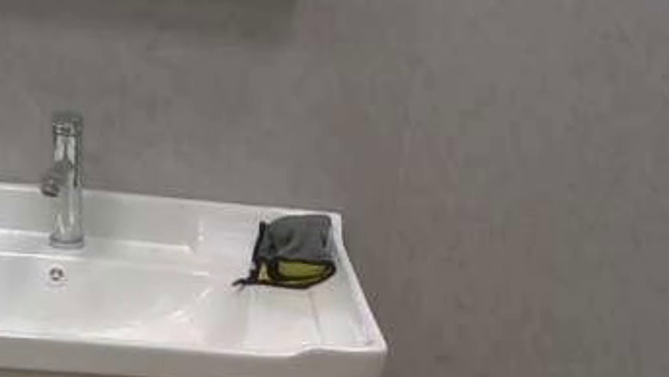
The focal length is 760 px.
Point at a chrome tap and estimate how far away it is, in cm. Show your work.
Location: (61, 182)
Endpoints: (60, 114), (63, 247)
Size in pixels = √((63 - 60)² + (247 - 114)²) = 133 px
True size ≈ 19.0 cm
Distance from the camera = focal length · true size / size in pixels = 760 · 19.0 / 133 = 108.6 cm
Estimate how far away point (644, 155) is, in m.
1.174
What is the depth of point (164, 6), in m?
1.073
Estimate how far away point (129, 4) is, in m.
1.070
